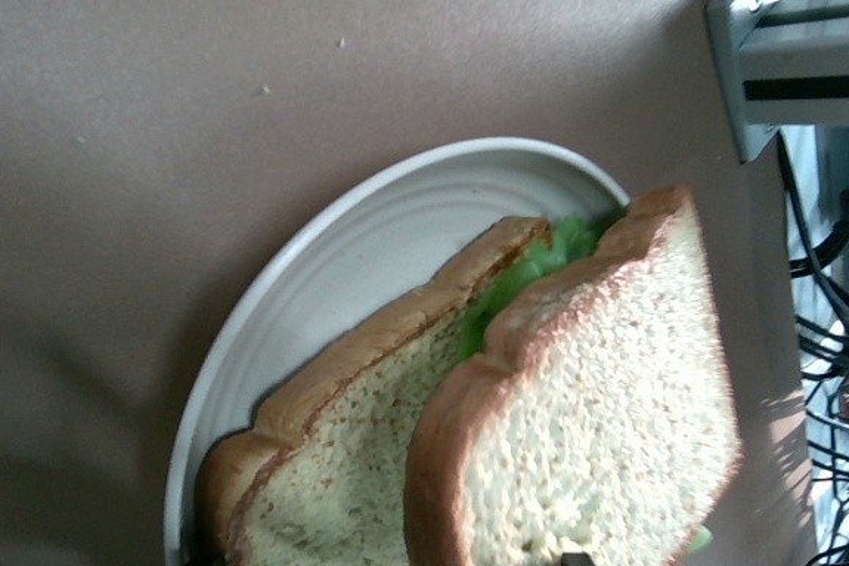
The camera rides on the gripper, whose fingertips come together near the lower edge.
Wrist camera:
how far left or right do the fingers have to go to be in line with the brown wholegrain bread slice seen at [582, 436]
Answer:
5.4 cm to the right
